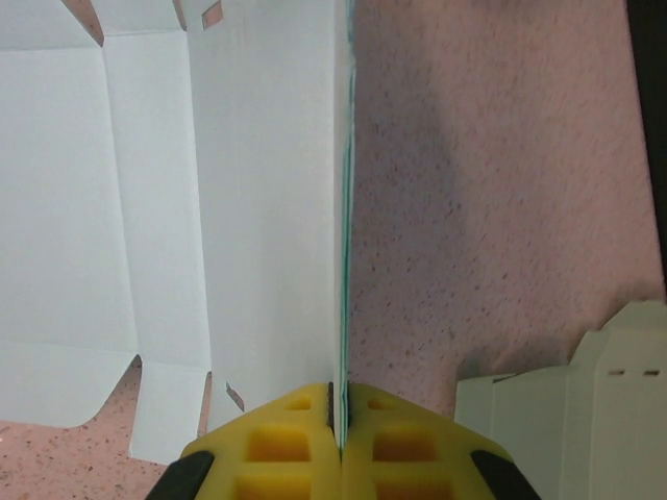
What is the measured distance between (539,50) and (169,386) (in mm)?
415

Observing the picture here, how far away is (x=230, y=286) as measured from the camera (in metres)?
0.175

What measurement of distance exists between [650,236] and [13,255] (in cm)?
55.7

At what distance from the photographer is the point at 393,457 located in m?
0.072

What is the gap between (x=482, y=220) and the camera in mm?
354

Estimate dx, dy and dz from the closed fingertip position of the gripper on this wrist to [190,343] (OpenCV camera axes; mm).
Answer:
(-75, 10, 112)

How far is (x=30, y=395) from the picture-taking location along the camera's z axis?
0.667 feet

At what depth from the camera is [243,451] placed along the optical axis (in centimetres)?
6.4

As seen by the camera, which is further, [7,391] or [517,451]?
[517,451]

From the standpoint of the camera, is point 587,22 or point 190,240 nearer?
point 190,240

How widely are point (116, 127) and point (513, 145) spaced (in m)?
0.319

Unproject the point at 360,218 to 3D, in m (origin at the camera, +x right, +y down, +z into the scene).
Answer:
(0.019, -0.027, 0.312)

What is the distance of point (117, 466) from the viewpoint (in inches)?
9.91

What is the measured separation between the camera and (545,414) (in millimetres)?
380

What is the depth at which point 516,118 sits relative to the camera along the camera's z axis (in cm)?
36.9

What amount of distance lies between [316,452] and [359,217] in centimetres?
25.6

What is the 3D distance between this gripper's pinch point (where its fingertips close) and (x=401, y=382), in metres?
0.248

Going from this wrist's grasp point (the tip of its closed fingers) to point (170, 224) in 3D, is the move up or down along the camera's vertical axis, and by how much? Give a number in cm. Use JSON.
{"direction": "up", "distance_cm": 4.9}

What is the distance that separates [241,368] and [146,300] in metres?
0.074

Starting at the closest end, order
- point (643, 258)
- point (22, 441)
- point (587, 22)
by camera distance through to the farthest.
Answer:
1. point (22, 441)
2. point (587, 22)
3. point (643, 258)

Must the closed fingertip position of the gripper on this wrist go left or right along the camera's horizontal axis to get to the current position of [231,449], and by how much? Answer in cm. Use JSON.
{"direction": "left", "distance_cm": 1.8}

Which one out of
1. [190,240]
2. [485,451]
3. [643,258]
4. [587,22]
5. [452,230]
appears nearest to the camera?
[485,451]

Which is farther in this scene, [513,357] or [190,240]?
[513,357]

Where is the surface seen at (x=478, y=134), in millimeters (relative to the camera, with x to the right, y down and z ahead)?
(125, -104, 353)

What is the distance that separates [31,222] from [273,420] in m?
0.208

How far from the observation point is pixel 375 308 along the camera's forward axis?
1.041 feet

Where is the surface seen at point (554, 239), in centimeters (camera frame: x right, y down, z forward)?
(20.9, -1.4, 38.6)
